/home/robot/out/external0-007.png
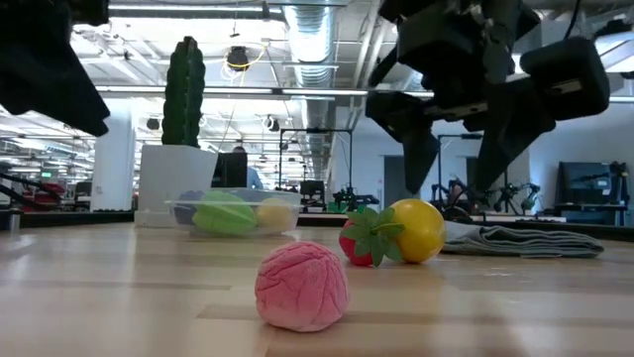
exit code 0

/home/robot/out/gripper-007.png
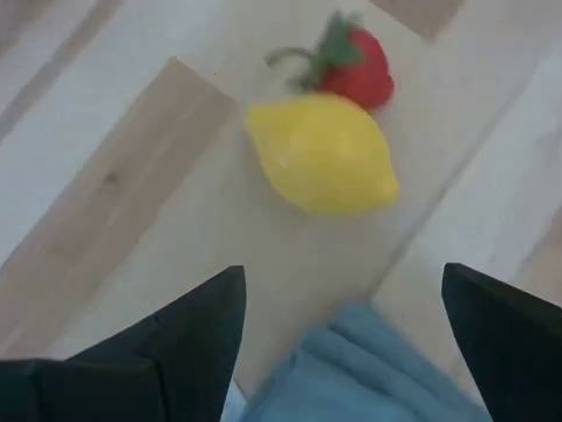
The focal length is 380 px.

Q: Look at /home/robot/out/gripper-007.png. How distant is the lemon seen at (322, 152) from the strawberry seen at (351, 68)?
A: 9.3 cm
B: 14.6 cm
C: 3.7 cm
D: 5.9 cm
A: C
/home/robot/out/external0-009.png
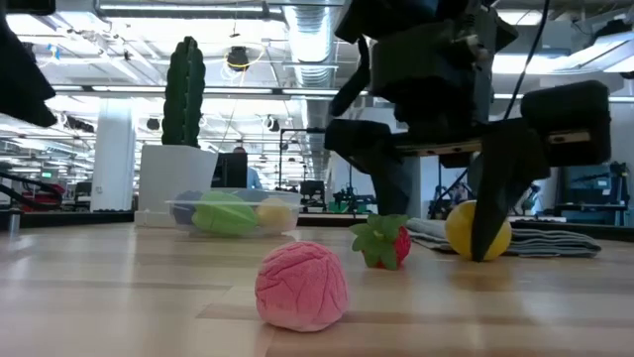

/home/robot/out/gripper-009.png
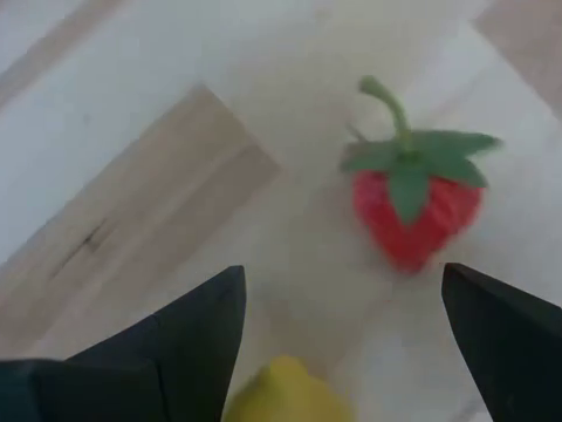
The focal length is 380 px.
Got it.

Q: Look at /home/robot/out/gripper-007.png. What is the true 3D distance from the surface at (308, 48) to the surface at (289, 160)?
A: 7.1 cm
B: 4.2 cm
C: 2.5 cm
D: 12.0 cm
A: A
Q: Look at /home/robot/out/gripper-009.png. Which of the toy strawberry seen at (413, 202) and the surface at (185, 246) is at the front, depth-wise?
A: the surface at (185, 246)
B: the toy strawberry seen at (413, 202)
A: B
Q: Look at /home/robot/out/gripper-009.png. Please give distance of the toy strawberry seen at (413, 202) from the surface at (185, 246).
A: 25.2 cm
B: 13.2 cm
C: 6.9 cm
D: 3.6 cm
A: C
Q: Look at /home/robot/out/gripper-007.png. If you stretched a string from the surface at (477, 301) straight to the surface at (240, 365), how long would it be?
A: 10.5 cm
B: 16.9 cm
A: A
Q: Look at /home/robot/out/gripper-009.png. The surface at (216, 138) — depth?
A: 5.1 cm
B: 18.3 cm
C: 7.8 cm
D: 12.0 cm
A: D
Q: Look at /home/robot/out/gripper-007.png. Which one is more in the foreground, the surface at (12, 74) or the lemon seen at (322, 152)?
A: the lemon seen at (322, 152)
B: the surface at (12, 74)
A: A
